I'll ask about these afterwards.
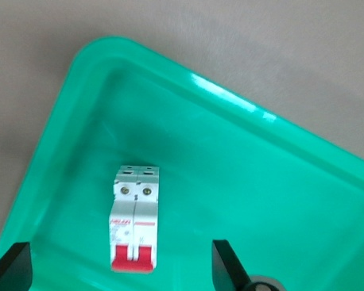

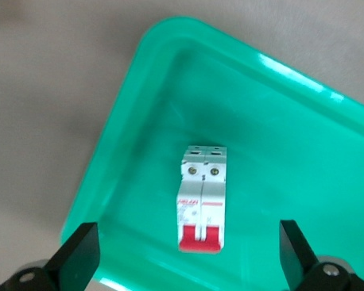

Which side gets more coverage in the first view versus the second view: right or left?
Right
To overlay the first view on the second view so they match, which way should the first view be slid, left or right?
Right
